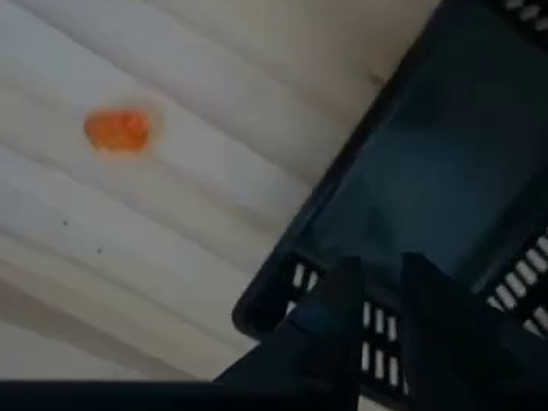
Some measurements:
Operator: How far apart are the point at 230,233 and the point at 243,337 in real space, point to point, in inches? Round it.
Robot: 2 inches
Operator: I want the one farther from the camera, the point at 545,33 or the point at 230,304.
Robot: the point at 230,304
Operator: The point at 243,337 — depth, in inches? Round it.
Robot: 10 inches
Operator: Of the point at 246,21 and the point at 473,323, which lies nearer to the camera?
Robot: the point at 473,323
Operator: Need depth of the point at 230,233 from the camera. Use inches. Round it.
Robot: 9 inches
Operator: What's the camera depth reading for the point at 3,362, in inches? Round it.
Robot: 10 inches
